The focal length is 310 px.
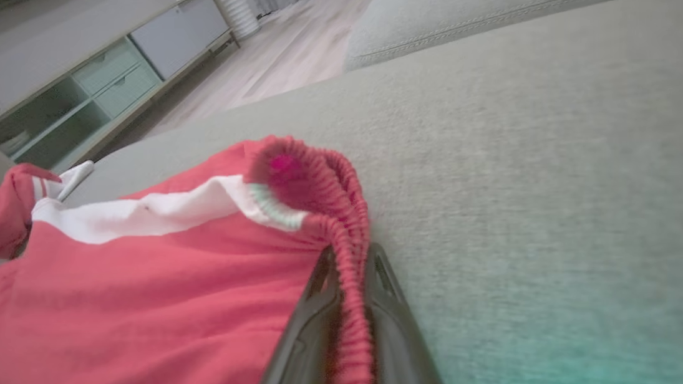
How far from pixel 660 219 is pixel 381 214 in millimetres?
87

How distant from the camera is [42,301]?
0.493ft

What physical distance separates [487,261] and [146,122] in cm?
262.5

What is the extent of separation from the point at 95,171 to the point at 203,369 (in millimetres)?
442

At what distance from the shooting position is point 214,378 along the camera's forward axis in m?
0.085

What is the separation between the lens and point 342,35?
184.3 cm

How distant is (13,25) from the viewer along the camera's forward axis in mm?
1713

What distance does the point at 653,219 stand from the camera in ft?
0.275

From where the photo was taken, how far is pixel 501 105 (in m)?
0.150

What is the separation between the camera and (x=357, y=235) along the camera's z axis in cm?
10.4

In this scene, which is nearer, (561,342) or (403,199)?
(561,342)

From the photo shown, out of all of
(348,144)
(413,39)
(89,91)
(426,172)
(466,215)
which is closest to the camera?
(466,215)

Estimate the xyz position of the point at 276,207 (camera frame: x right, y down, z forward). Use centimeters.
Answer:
(-2.3, 0.6, 11.0)

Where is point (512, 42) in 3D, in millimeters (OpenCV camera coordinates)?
(108, -94, 201)

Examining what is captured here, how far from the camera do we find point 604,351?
67 millimetres

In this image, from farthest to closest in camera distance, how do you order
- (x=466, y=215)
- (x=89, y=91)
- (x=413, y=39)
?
1. (x=89, y=91)
2. (x=413, y=39)
3. (x=466, y=215)

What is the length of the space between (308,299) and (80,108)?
7.422 ft

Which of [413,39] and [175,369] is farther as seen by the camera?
[413,39]

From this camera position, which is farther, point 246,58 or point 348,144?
point 246,58

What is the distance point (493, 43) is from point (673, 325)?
19.7cm

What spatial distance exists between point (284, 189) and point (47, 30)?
2.616 metres

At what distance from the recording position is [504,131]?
0.134 metres

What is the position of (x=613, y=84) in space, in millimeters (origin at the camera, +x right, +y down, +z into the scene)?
(117, -47, 132)
